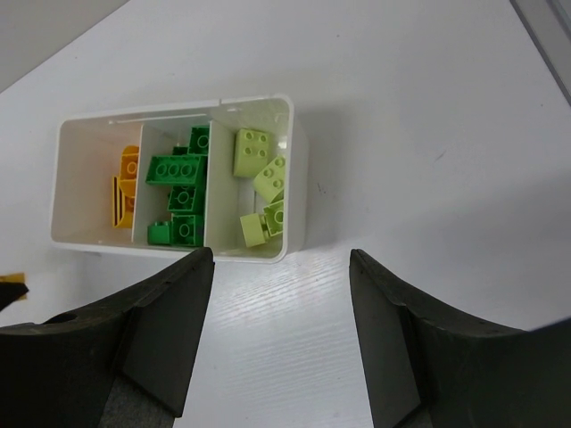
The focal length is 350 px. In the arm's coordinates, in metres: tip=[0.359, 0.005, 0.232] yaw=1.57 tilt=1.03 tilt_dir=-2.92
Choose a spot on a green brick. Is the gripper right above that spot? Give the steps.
Green brick: pixel (252, 143)
Going straight down, the gripper lands at: (364, 255)
Gap right in the picture ≈ -0.108 m
Gap up in the picture ≈ 0.117 m
Picture right, in the arm's axes = (cos(yaw), sin(yaw)) = (cos(1.57), sin(1.57)) = (0.001, 1.000)
Picture up, in the arm's axes = (-sin(yaw), cos(yaw)) = (-1.000, 0.001)
Move = gap right × picture right + gap up × picture up = -0.108 × (0.001, 1.000) + 0.117 × (-1.000, 0.001) = (-0.117, -0.108) m
Goal = tip + move = (0.359, 0.005) + (-0.117, -0.108) = (0.242, -0.103) m
Distance to move = √((-0.117)² + (-0.108)²) = 0.159 m
Lined up (within 0.02 m)? 0.159 ≥ 0.02, so no
